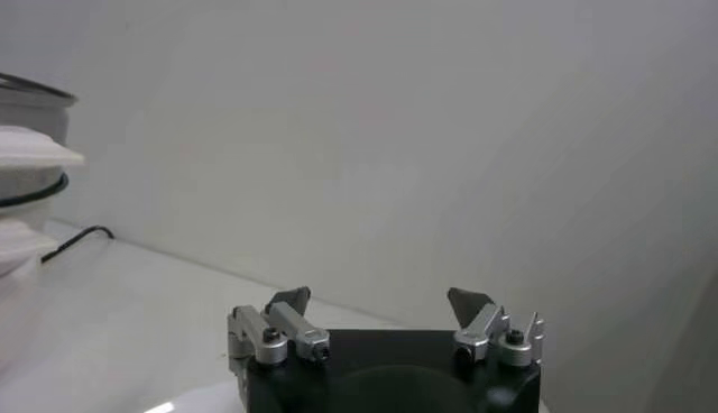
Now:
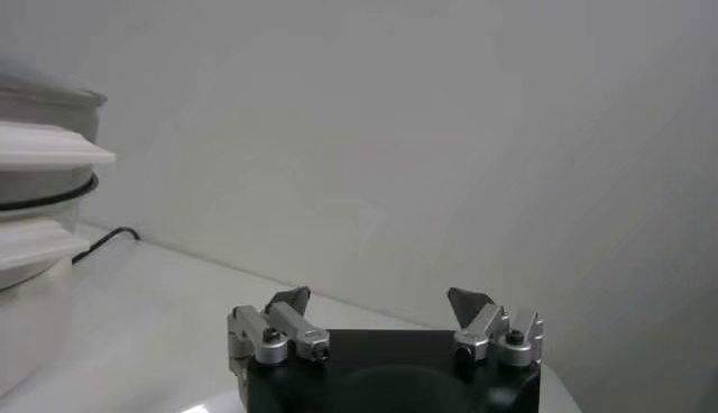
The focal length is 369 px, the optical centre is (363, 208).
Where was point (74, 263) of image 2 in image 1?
[43, 262]
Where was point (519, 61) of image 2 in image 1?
[491, 65]
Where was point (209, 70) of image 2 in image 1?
[185, 68]
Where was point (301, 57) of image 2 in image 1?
[278, 58]
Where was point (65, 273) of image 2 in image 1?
[34, 272]
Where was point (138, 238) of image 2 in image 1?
[113, 237]
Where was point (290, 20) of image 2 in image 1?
[267, 20]
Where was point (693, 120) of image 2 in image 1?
[651, 125]
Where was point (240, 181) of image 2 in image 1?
[217, 180]
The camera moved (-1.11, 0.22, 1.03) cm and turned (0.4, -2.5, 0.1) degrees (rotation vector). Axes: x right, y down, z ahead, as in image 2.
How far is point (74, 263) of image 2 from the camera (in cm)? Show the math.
Same point in image 1: (43, 262)
Lens distortion: small
With the camera's turn undone = (43, 262) rotated by (-0.4, 2.5, -0.1) degrees = (70, 263)
Shift in x = 70 - 74 = -4 px, too small to triangulate
Estimated depth ~ 47.2 cm
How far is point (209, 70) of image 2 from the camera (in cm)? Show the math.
Same point in image 1: (185, 68)
Lens distortion: small
With the camera's turn undone = (185, 68) rotated by (-0.4, 2.5, -0.1) degrees = (205, 74)
Shift in x = 205 - 209 = -4 px, too small to triangulate
Estimated depth ~ 54.0 cm
